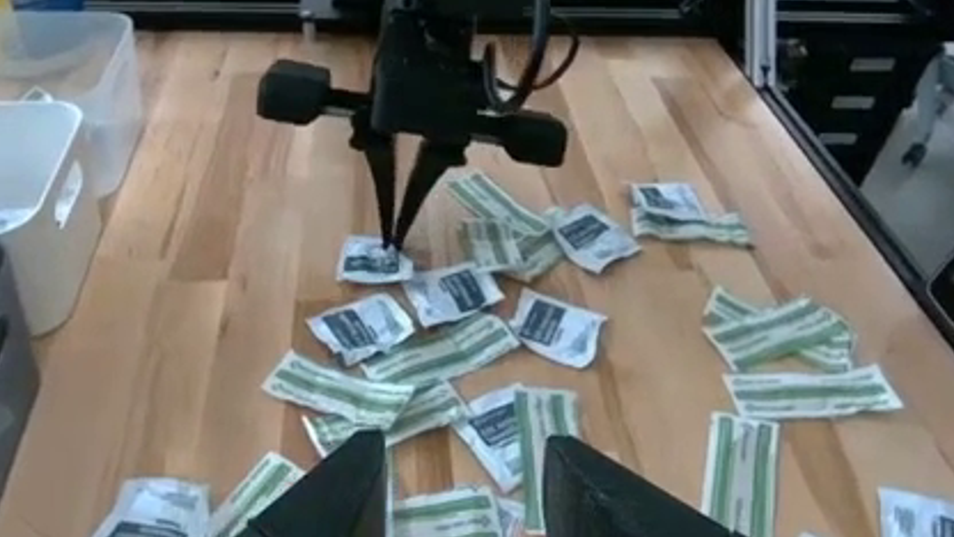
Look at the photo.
Which way should I slide the crop box to centre the green-and-white strip packet near column 741, row 455, left or right? Answer in JSON.
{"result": "right"}

If the image centre were the origin and the x-axis pointed left, would the green-and-white strip packet near column 741, row 455's x value be positive or negative? Answer in JSON.
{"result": "negative"}

